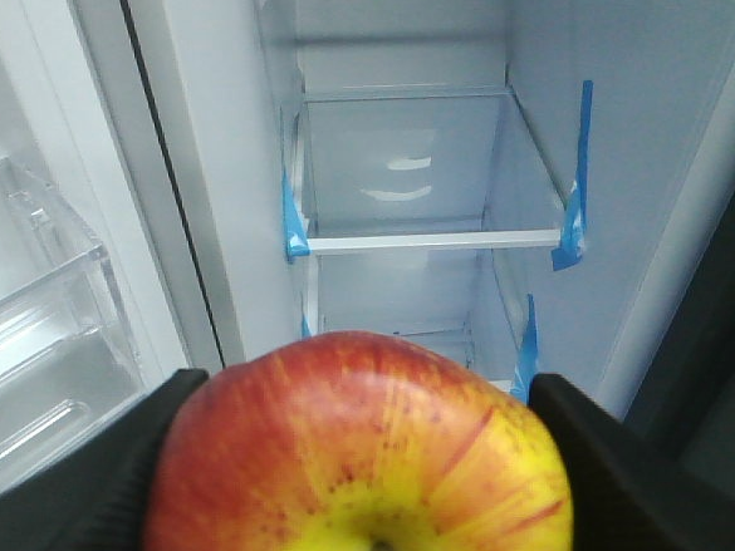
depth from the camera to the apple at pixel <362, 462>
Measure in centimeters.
approx. 7.6 centimeters
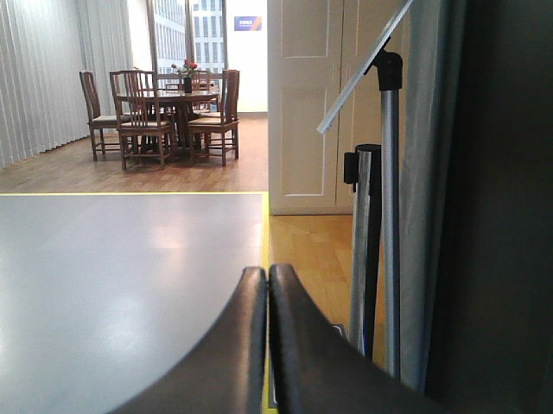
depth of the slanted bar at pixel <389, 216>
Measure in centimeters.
approx. 68.3 centimeters
